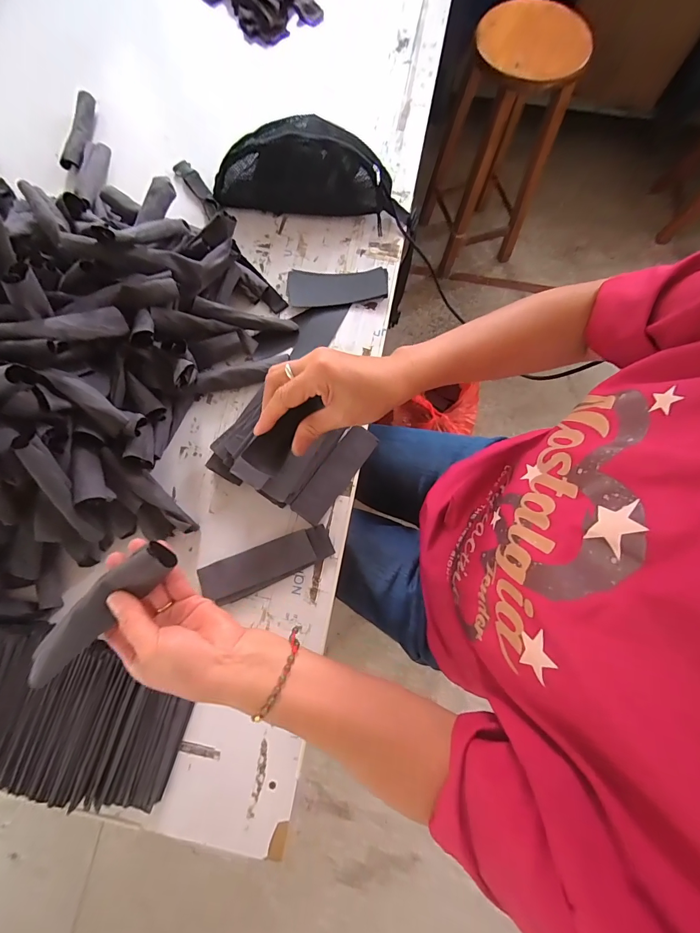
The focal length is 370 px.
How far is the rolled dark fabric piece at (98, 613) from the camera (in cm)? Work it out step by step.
Edge pixels: (28, 679), (168, 547)
Actual size ≈ 16.2 cm
Apparent size = √((168 − 28)² + (679 − 547)²) = 192 px
Distance from the camera = focal length × actual size / apparent size = 370 × 16.2 / 192 = 31.2 cm
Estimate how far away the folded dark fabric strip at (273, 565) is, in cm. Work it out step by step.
Edge pixels: (200, 591), (331, 540)
Actual size ≈ 18.3 cm
Apparent size = √((331 − 200)² + (591 − 540)²) = 141 px
Distance from the camera = focal length × actual size / apparent size = 370 × 18.3 / 141 = 48.0 cm
